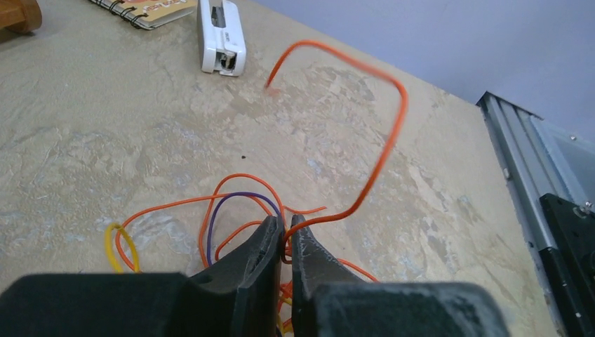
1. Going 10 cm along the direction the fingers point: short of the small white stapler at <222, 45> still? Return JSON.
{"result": true}
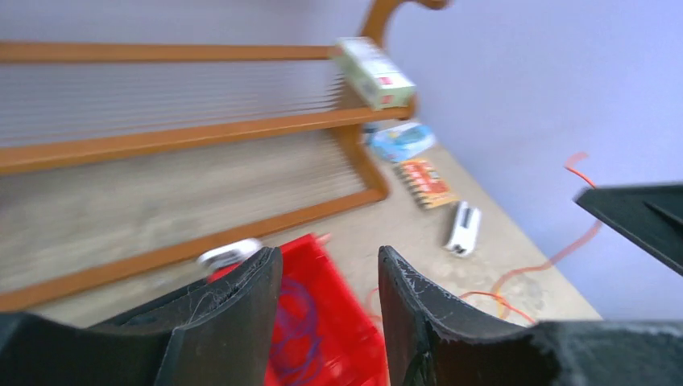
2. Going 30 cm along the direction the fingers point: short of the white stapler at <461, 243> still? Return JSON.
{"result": false}
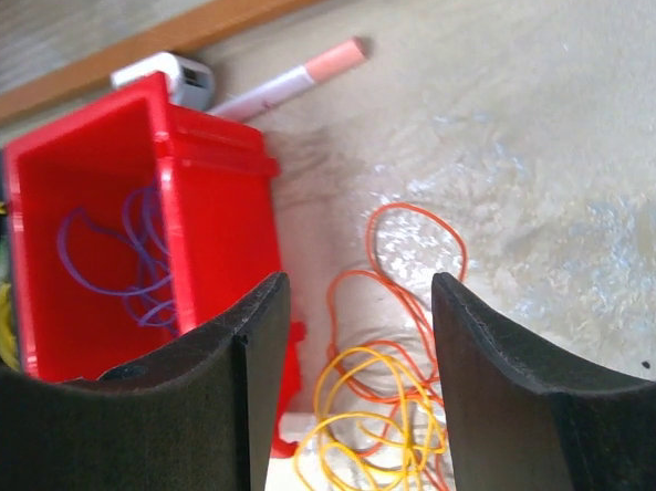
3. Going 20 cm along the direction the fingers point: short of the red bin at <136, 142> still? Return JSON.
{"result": false}
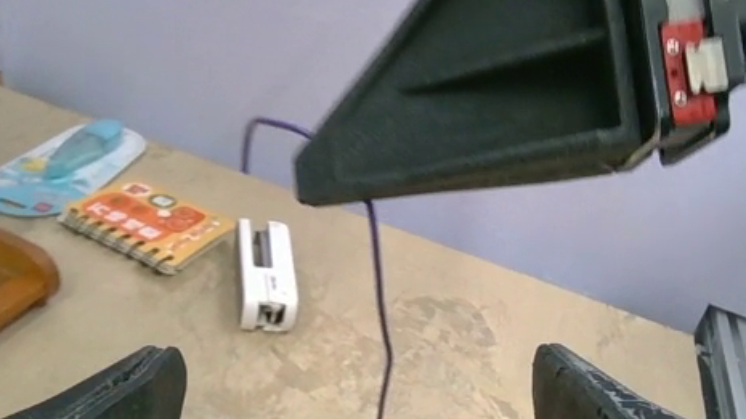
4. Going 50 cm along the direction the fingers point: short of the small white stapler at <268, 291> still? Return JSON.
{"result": false}
